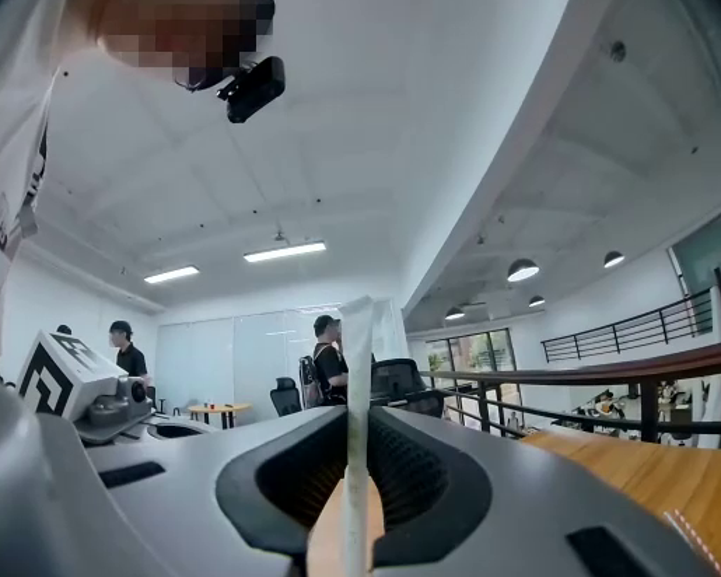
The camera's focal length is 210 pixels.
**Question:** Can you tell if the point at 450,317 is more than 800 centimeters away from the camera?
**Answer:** No.

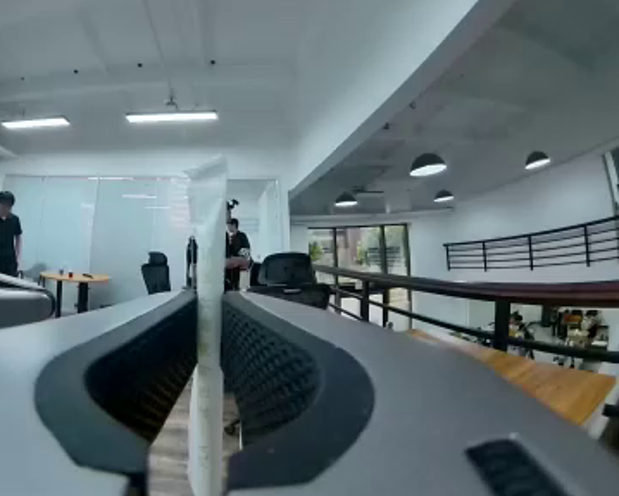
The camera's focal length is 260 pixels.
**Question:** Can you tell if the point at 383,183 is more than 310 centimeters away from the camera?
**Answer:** Yes.

